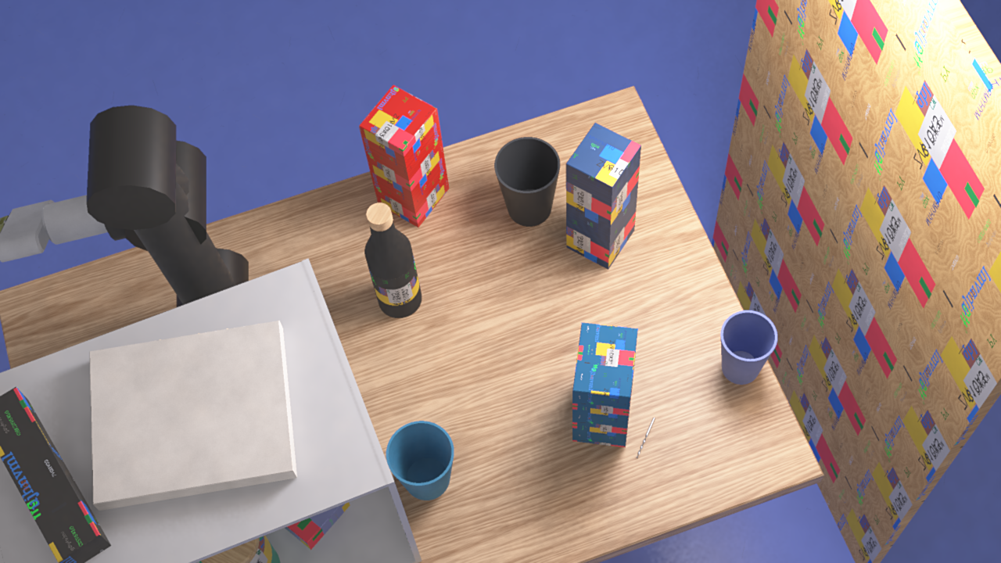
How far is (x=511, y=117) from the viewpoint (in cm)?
283.0

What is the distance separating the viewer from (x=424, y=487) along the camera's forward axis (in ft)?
5.492

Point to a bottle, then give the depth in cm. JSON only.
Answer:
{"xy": [391, 265], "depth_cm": 174.1}

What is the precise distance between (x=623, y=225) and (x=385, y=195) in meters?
0.332

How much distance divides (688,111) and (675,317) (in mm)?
1054

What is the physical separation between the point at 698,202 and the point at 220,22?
1096mm

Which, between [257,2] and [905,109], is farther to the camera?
[257,2]

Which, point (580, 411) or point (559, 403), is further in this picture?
point (559, 403)

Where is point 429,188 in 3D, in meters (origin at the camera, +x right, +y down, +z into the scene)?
(-0.096, -0.127, 1.893)

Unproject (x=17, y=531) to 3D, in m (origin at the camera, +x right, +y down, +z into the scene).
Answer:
(-0.502, 0.260, 1.444)

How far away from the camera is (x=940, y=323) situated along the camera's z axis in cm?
171.6

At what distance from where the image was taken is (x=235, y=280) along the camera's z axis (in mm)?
1755

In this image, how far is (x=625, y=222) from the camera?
6.039 ft

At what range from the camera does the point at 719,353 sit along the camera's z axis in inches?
71.83

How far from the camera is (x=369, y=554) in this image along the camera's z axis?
67.52 inches

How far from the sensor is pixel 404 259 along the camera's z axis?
5.731ft

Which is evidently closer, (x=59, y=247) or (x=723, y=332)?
(x=723, y=332)

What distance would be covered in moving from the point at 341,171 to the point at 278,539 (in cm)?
119.1
